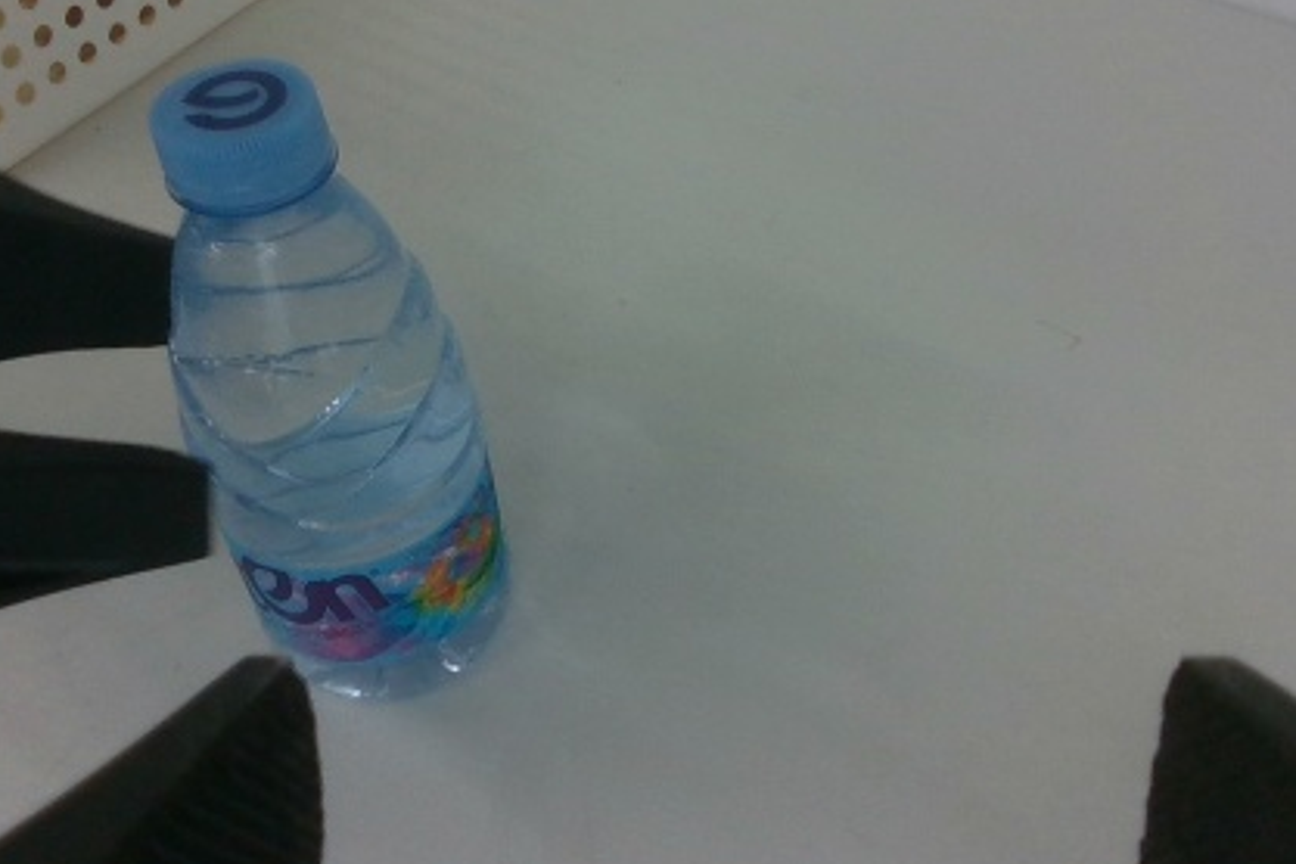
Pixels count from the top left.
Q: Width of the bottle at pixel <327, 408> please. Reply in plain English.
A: About 60 millimetres.
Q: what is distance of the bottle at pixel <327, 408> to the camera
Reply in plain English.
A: 290 millimetres or so.
